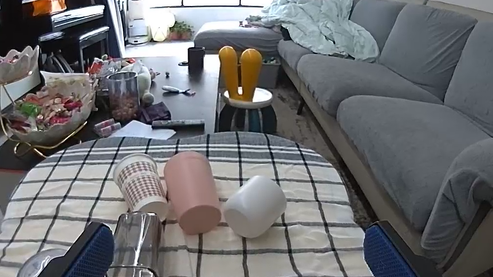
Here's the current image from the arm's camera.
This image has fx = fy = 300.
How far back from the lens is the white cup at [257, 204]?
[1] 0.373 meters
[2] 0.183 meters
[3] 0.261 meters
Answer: 1
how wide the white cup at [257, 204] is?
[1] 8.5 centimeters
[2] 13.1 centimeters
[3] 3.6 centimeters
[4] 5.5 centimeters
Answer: 1
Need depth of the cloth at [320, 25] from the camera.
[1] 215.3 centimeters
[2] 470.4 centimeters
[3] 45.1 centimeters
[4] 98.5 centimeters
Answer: 1
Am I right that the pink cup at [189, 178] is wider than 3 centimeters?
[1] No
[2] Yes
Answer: 2
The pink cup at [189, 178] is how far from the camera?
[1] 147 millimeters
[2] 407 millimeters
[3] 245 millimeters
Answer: 2
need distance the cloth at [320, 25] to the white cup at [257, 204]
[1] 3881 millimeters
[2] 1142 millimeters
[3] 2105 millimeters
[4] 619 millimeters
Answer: 3
